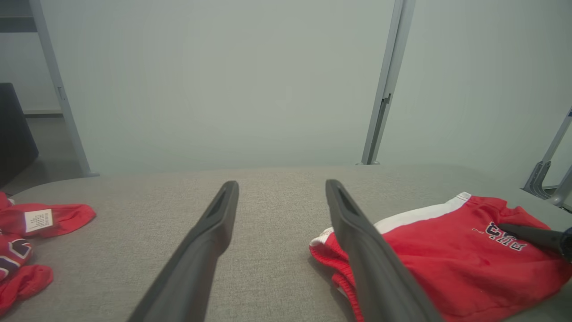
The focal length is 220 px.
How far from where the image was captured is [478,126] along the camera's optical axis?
86.9 cm

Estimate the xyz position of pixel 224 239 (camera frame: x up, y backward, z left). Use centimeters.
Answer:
(-2.5, -8.0, 2.2)

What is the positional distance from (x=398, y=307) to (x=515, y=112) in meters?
1.27

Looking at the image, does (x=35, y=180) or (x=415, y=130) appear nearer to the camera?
(x=415, y=130)

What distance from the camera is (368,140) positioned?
0.83 meters

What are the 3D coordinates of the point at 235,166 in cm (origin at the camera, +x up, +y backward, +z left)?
(1.6, -77.1, 17.0)

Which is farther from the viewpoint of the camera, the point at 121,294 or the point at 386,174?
the point at 386,174

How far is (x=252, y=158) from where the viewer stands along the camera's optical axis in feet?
2.54

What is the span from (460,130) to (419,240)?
86.0 cm

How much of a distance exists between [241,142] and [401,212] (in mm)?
547

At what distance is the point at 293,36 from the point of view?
0.63 m

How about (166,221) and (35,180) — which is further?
(35,180)

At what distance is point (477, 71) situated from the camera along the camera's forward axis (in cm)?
76.1

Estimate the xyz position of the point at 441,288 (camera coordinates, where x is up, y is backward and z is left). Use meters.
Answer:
(-0.101, -0.183, -0.135)

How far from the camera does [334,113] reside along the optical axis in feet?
2.48

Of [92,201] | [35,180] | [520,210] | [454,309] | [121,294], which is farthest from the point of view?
[35,180]

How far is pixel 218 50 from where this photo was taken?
61.1 centimetres

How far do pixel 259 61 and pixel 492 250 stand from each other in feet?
2.14

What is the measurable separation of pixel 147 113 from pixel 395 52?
2.628 feet

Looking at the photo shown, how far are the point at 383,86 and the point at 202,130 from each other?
624mm

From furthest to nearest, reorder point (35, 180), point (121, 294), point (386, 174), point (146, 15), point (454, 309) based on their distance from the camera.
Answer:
1. point (35, 180)
2. point (146, 15)
3. point (386, 174)
4. point (121, 294)
5. point (454, 309)

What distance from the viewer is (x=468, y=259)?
227mm

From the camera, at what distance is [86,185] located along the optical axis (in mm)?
390
